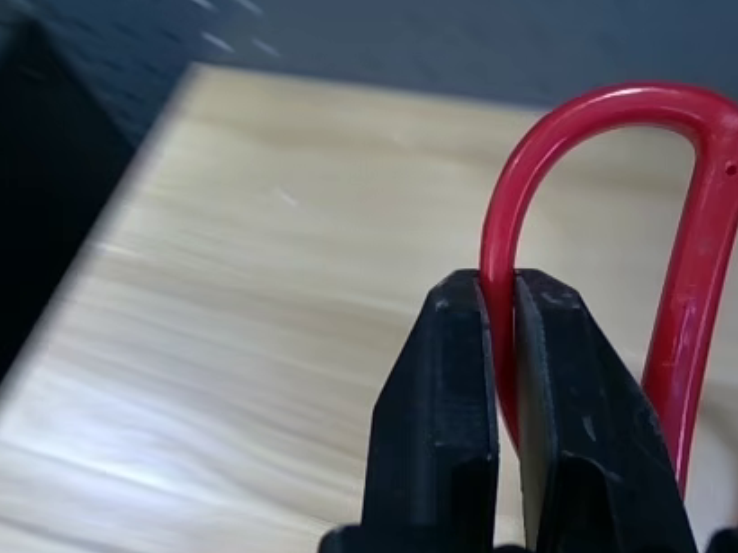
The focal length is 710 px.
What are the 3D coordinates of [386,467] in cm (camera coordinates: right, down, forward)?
(0.2, 2.1, 8.1)

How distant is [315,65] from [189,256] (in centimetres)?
9.2

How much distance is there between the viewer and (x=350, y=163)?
10.90 inches

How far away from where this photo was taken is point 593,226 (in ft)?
0.804

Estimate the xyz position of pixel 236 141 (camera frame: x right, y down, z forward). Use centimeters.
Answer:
(-5.3, -5.5, 29.5)

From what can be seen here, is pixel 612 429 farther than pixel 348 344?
No

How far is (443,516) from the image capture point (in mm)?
73

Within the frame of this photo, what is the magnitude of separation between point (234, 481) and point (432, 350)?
14.8cm

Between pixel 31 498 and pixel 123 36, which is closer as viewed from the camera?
pixel 31 498

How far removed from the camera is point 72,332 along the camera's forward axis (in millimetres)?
271

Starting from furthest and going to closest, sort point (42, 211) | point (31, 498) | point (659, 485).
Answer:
point (42, 211) → point (31, 498) → point (659, 485)

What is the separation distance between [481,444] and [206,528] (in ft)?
0.537

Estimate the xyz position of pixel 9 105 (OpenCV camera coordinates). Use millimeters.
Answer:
(-255, -123, 534)

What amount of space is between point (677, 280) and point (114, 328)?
0.695ft

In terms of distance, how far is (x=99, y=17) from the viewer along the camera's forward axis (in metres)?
0.314

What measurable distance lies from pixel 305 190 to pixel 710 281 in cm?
19.0

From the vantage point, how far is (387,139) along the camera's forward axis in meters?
0.278

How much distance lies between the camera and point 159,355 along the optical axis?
0.841ft

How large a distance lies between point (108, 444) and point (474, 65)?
0.182m

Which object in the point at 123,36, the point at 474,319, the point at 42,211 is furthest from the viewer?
the point at 42,211

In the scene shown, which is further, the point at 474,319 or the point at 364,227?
the point at 364,227

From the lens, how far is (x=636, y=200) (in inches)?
9.69

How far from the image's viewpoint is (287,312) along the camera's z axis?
25.4 centimetres
